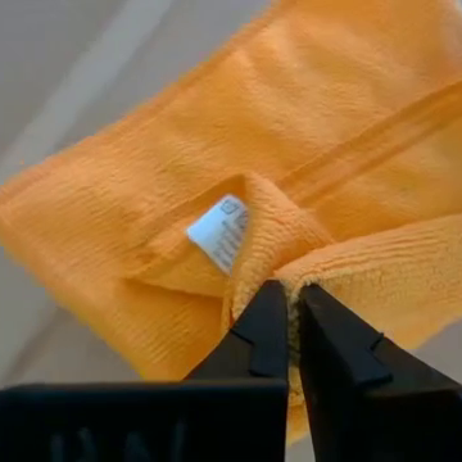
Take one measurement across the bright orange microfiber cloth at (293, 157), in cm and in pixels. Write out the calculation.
Actual size: about 13.5 cm
Opposite edges: (225, 47), (412, 347)
Apparent size = sqrt((412 - 225)^2 + (347 - 47)^2) = 354 px
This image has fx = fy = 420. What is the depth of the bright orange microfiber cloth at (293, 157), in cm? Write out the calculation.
Depth = focal length * actual size / apparent size = 420 * 13.5 / 354 = 16.0 cm
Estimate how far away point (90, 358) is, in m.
0.145
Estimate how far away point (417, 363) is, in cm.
6.6
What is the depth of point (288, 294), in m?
0.098
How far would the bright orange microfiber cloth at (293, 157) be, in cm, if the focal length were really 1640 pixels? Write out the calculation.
Depth = focal length * actual size / apparent size = 1640 * 13.5 / 354 = 62.5 cm
